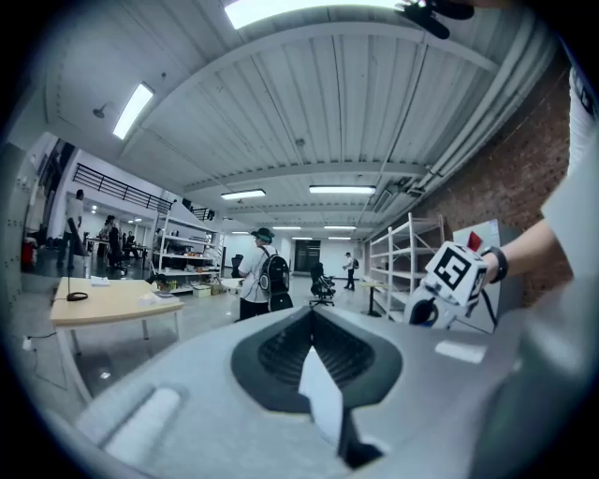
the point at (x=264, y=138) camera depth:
1.7 m
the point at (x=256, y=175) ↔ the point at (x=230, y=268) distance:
3.7 m
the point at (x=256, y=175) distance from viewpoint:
2.4 m
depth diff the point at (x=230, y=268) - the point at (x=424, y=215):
2.5 m
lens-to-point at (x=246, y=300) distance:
1.4 m
